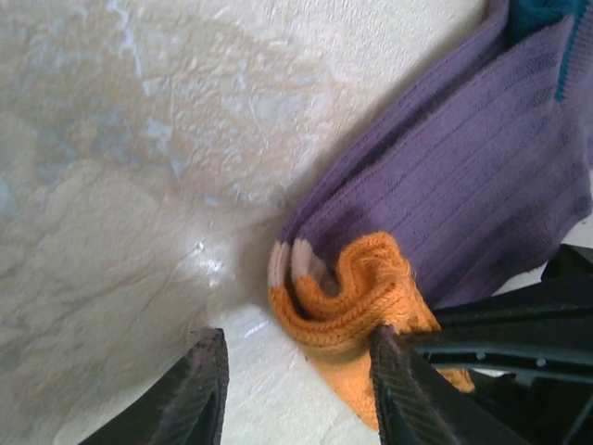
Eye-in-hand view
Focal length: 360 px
Let me know the depth of pixel <114, 305>. 8.5 centimetres
What distance is pixel <348, 248> from the camera at? 9.9 centimetres
I'd like to know which is nearer the camera: pixel <44, 208> or pixel <360, 291>. Pixel <44, 208>
Pixel <348, 248> to pixel <114, 305>, how far? 6.1 centimetres
